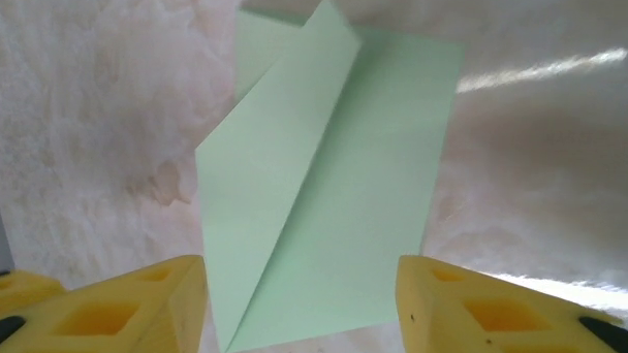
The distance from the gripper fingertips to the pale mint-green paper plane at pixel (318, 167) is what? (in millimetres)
I'd put it at 69 millimetres.
